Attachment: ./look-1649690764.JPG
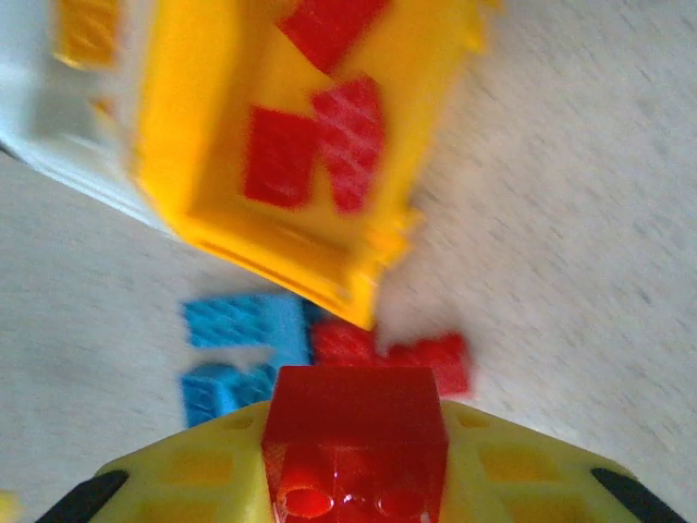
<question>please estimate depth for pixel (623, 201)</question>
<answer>7.6 inches</answer>
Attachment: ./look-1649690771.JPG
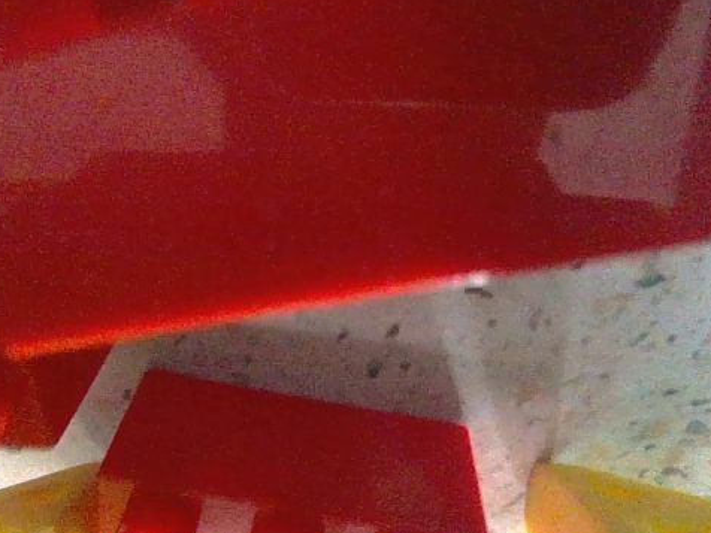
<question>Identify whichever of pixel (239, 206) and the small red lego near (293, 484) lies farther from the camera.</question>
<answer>The small red lego near (293, 484)</answer>
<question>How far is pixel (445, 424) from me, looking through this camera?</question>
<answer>3.4 inches</answer>
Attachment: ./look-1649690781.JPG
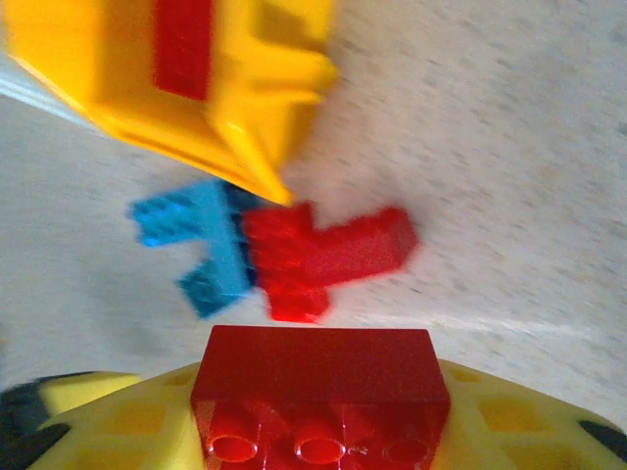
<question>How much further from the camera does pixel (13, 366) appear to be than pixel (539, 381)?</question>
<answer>11.9 inches</answer>
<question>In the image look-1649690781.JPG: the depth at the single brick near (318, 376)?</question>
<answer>3.0 inches</answer>
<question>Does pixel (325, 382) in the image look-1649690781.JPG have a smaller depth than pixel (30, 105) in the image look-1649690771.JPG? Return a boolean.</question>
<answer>False</answer>
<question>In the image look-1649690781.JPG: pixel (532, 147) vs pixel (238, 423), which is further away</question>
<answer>Pixel (532, 147)</answer>
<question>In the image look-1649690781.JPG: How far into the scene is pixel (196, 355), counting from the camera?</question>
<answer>11.6 inches</answer>
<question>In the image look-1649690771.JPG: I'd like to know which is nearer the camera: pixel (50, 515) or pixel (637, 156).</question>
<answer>Pixel (637, 156)</answer>
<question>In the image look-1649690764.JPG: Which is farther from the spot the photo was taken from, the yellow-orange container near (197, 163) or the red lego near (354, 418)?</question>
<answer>The yellow-orange container</answer>
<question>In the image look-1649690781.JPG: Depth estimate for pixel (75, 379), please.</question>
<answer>10.8 inches</answer>
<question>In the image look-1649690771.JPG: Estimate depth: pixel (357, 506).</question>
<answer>2.8 inches</answer>
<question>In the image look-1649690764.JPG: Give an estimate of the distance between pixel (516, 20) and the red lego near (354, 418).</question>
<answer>7.8 inches</answer>
